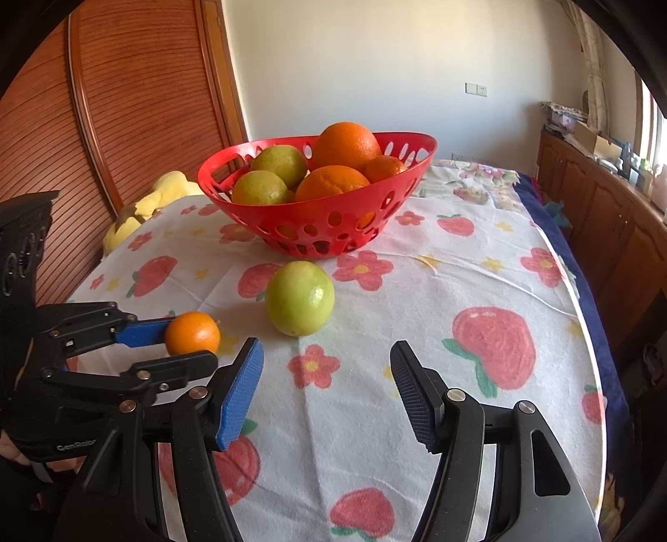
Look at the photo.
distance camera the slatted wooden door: approx. 23.6 inches
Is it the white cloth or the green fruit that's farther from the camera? the white cloth
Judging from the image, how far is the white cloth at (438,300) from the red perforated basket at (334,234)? approx. 4.1 inches
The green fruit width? approx. 1.9 inches
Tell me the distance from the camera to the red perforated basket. approx. 8.0 inches
